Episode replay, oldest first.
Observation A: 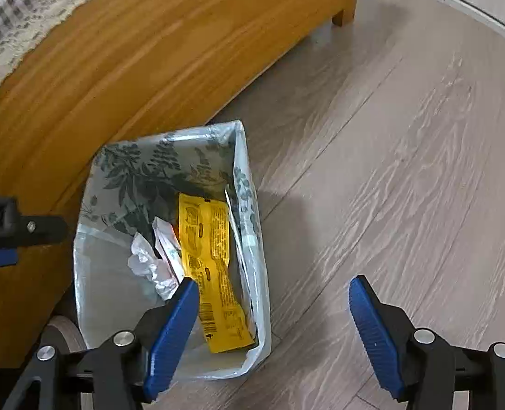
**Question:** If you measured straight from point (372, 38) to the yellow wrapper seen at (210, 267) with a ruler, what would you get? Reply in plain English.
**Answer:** Approximately 0.688 meters.

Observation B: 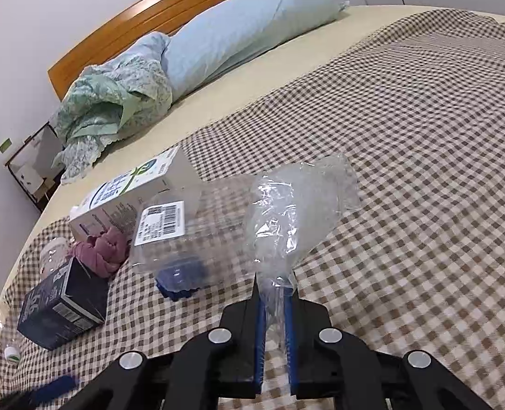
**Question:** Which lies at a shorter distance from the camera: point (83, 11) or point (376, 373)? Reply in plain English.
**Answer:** That's point (376, 373).

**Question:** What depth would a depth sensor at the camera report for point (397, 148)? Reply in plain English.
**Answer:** I'd estimate 0.286 meters.

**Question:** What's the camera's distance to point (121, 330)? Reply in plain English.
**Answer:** Estimated at 0.261 meters.

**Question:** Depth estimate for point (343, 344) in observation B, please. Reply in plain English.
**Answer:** 0.071 meters.

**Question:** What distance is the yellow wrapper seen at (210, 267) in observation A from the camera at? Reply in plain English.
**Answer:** Approximately 0.380 meters.

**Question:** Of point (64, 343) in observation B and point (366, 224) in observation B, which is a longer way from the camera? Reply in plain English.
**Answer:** It's point (64, 343) in observation B.

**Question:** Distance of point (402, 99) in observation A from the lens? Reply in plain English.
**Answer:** I'd say 0.525 meters.

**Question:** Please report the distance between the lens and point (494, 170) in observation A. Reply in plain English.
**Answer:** The depth is 0.425 meters.

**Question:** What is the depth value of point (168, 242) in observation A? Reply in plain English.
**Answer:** The depth is 0.396 meters.

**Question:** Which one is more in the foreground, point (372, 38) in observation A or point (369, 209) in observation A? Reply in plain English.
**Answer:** The nearer one is point (369, 209) in observation A.

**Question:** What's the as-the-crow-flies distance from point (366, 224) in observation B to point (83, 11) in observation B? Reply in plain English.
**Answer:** My estimate is 1.982 meters.

